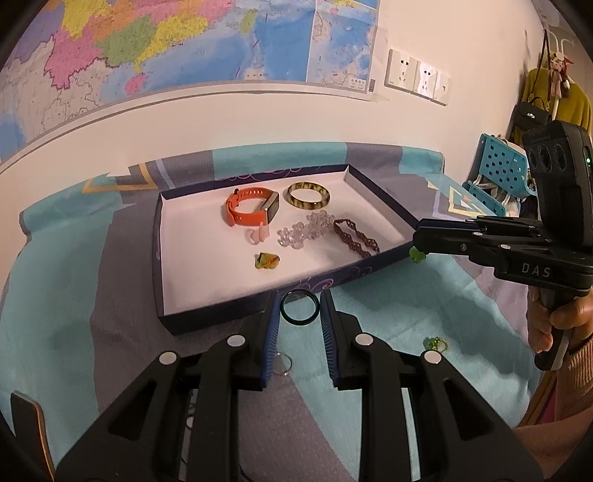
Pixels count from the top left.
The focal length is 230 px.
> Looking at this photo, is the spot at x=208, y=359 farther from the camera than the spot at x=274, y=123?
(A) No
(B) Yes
(A)
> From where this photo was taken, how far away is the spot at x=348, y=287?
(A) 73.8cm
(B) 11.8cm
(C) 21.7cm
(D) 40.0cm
(C)
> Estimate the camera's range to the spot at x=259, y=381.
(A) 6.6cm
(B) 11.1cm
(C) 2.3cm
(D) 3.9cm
(A)
